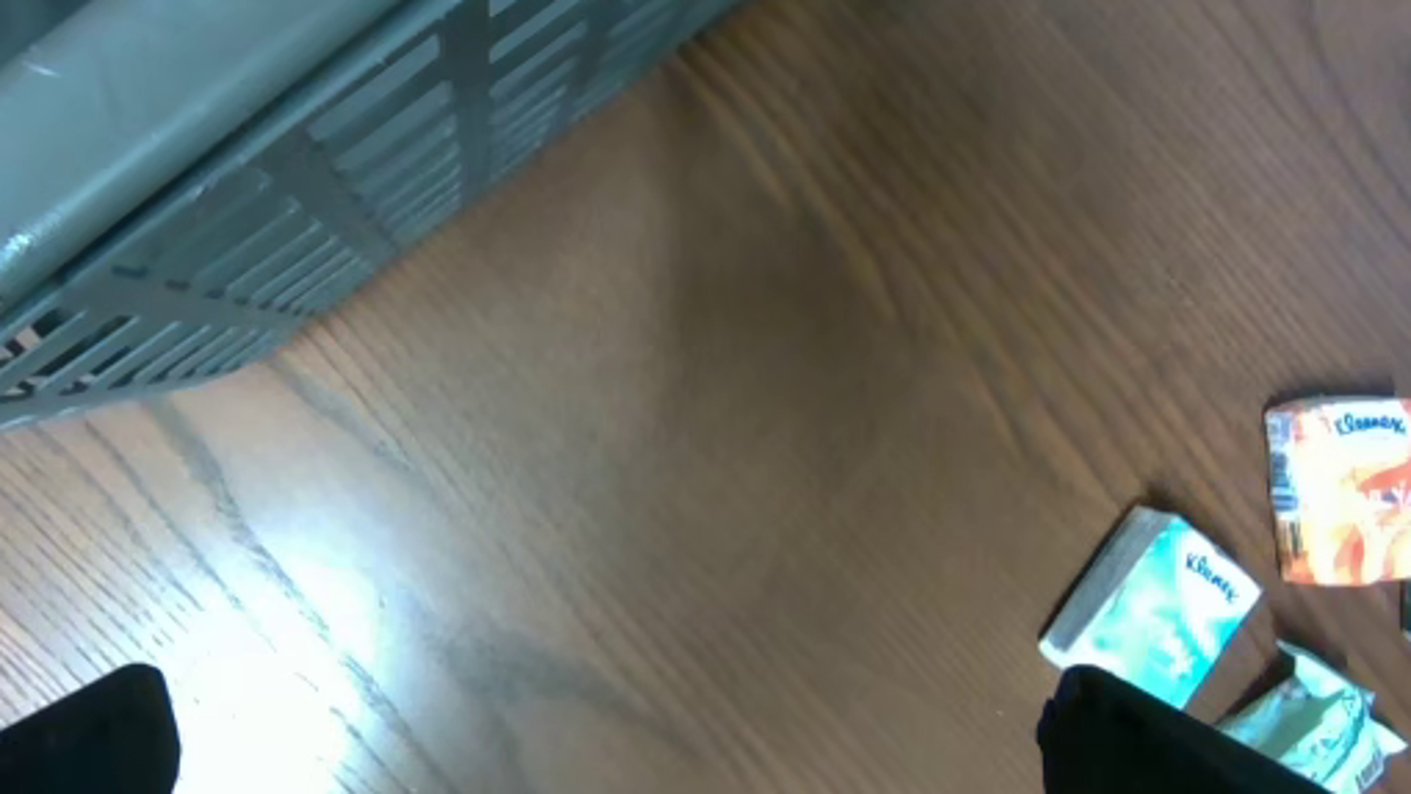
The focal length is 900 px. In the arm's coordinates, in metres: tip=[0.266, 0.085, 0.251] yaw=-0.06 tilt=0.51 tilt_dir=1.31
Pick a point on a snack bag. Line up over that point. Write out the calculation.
Snack bag: at (1348, 441)
Going straight down, the gripper lands at: (524, 517)
Offset right in the image ≈ 0.326 m
Offset up in the image ≈ 0.034 m
Image right, in the arm's axes = (cos(yaw), sin(yaw)) = (cos(-0.06), sin(-0.06)) = (0.998, -0.060)
Image up, in the arm's axes = (-sin(yaw), cos(yaw)) = (0.060, 0.998)
Move = offset right × image right + offset up × image up = 0.326 × (0.998, -0.060) + 0.034 × (0.060, 0.998) = (0.327, 0.014) m
Goal = tip + move = (0.266, 0.085) + (0.327, 0.014) = (0.593, 0.099) m
Length of the move = √(0.327² + 0.014²) = 0.327 m
Already lined up (within 0.02 m)? 0.327 ≥ 0.02, so no
